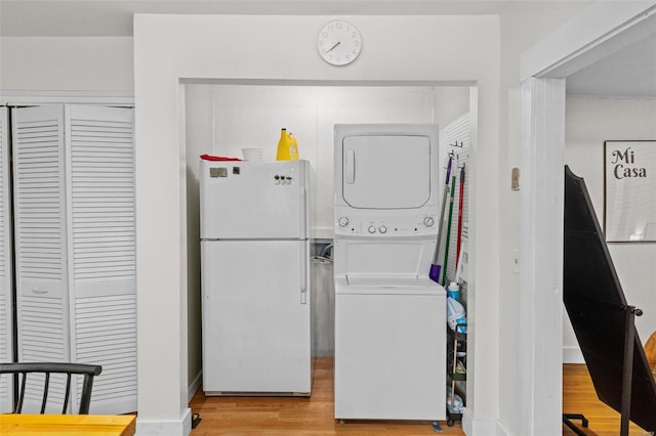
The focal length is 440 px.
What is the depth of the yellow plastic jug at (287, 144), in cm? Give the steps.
Edges: (285, 128), (285, 161)
True size: about 25.2 cm
Size in the image = 161 - 128 = 33 px
Distance = focal length * true size / size in the image = 440 * 25.2 / 33 = 336.0 cm
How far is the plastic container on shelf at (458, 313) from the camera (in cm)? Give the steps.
Edges: (456, 300), (457, 332)
True size: about 20.9 cm
Size in the image = sqrt((457 - 456)^2 + (332 - 300)^2) = 32 px
Distance = focal length * true size / size in the image = 440 * 20.9 / 32 = 287.4 cm
